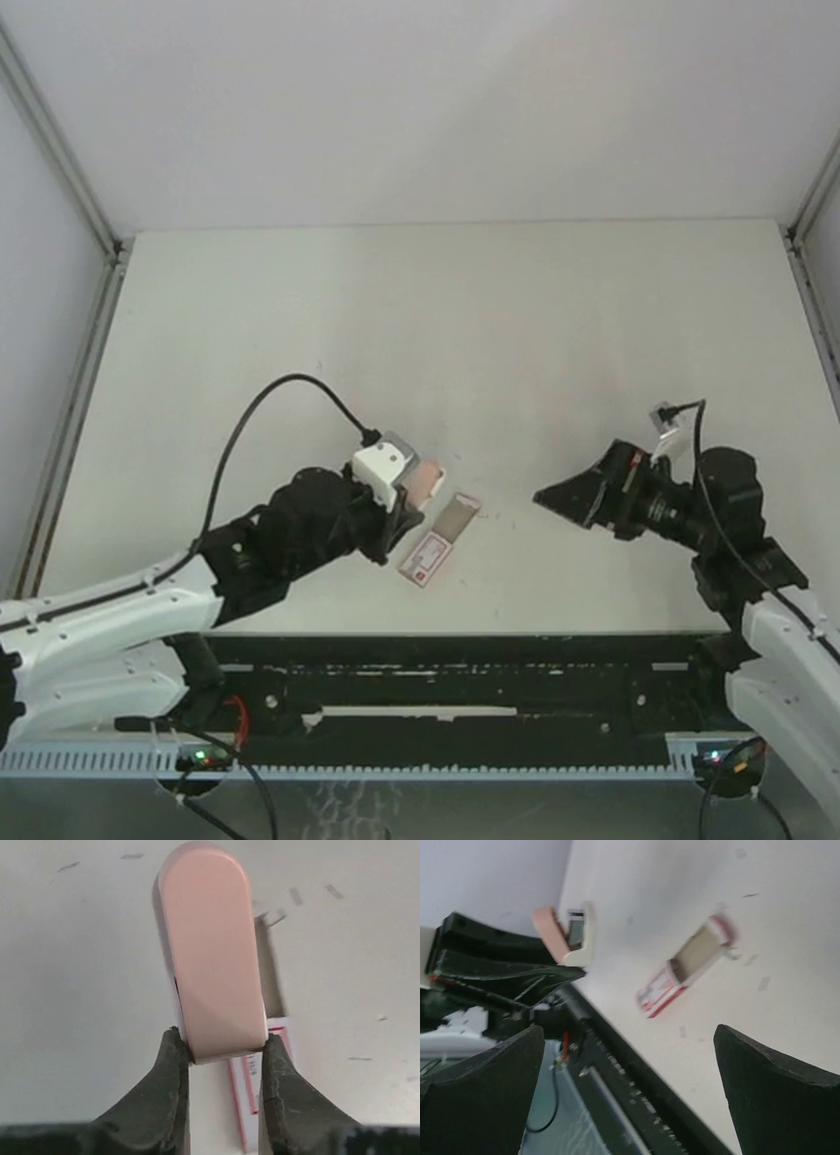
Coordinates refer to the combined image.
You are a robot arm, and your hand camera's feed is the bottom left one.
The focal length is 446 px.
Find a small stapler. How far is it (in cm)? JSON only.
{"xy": [208, 948], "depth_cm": 11.7}
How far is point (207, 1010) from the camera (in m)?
0.123
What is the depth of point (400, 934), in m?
0.275
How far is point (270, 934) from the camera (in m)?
0.269
